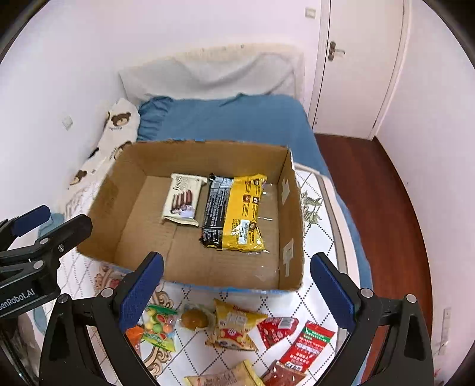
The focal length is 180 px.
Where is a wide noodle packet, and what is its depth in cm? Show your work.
Location: (230, 223)
Opposite edges: (205, 210), (257, 212)
Apparent size = sqrt((257 - 205)**2 + (212 - 210)**2) = 52 px
True size ~ 9.1 cm
Distance from the camera = focal length * true size / apparent size = 180 * 9.1 / 52 = 31.5 cm
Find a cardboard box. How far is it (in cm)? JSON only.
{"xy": [129, 228], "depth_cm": 33.1}
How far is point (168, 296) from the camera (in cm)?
27.2
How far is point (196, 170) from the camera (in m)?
0.378
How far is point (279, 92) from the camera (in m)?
1.241
